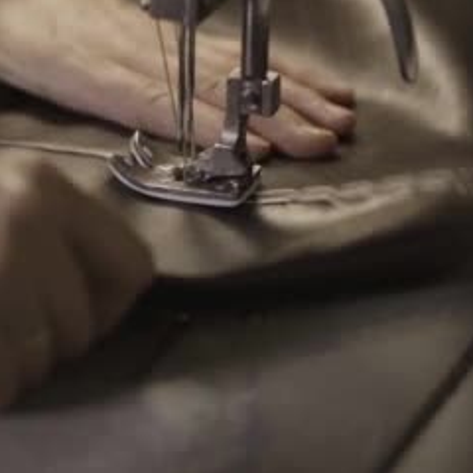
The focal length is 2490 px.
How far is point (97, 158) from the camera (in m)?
0.62
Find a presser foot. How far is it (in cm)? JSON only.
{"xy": [178, 180], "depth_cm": 60.1}
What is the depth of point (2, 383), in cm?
53.4
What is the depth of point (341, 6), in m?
0.69
